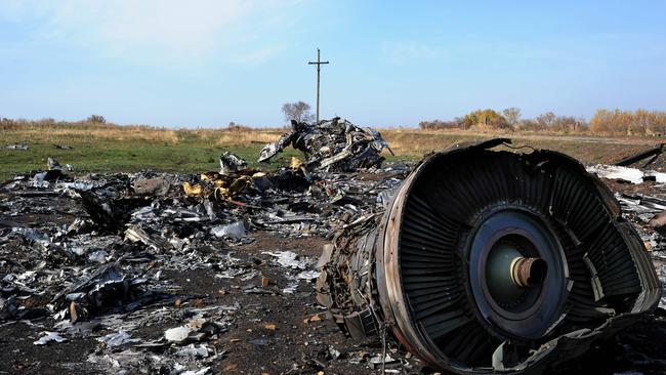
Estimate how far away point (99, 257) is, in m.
7.969
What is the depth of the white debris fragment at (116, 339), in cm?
500.0
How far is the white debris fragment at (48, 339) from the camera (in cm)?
501.6
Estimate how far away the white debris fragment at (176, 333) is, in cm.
497.7
